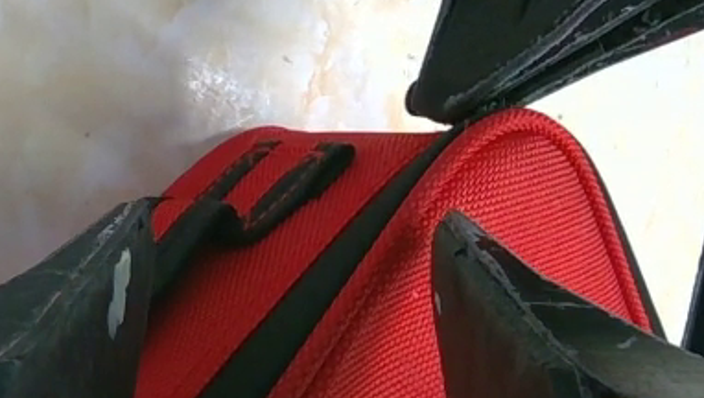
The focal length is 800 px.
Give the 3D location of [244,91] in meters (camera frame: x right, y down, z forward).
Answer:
(-0.035, -0.035, 0.254)

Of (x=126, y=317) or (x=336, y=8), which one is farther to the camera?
(x=336, y=8)

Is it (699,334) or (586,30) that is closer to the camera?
(586,30)

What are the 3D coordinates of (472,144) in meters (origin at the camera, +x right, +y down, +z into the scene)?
(0.025, -0.011, 0.167)

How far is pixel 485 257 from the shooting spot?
0.119 m

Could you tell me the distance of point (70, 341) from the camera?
3.70 inches

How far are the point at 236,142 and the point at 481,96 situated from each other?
0.085m

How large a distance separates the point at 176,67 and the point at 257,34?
0.033m

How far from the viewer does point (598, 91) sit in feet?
1.317

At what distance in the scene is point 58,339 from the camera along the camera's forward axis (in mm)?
89

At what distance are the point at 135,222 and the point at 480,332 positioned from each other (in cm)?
5.9

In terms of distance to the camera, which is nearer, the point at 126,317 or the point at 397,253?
the point at 126,317

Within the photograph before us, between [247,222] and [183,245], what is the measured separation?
1.5 cm

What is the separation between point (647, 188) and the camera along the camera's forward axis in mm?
438

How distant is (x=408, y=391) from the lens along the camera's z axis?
15.8 centimetres

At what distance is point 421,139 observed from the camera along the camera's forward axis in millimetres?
175

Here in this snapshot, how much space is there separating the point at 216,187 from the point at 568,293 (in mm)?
119

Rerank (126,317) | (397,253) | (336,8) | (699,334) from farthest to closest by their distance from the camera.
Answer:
(699,334) > (336,8) > (397,253) > (126,317)

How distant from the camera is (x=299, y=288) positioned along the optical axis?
0.470 ft

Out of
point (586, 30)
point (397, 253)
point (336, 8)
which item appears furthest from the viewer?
point (336, 8)

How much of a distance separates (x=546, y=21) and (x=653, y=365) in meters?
0.112

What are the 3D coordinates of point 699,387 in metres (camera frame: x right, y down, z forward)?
(0.031, 0.017, 0.075)

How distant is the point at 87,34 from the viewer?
21.5 centimetres
